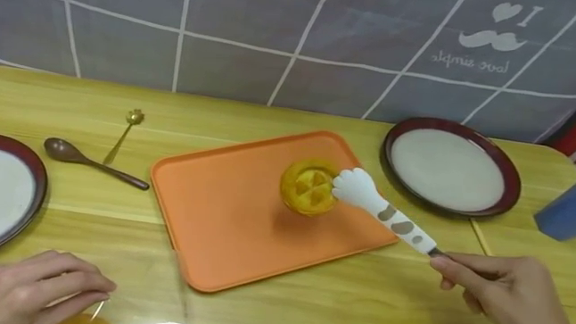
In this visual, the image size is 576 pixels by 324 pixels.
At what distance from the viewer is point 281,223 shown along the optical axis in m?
0.53

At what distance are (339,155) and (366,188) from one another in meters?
0.16

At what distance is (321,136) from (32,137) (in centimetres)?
41.5

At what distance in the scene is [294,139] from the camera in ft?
2.04

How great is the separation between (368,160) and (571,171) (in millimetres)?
329

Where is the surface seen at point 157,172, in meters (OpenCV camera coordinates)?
(-0.174, 0.016, 0.538)

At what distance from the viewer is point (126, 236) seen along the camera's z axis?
1.588 ft

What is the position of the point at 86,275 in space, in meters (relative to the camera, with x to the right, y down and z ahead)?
(-0.162, 0.103, 0.314)

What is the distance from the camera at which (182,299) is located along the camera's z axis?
0.45m

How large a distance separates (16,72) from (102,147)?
8.60 inches

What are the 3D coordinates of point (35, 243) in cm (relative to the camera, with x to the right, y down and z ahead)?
(-29.9, 10.8, 45.0)

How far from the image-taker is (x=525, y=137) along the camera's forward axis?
2.570ft

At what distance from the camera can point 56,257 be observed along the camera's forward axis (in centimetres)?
32.1

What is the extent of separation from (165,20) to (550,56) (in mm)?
513

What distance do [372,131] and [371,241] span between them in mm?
242

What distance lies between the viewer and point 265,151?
1.938ft

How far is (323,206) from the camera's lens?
48.3 centimetres

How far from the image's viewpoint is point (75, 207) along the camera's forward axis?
0.49m
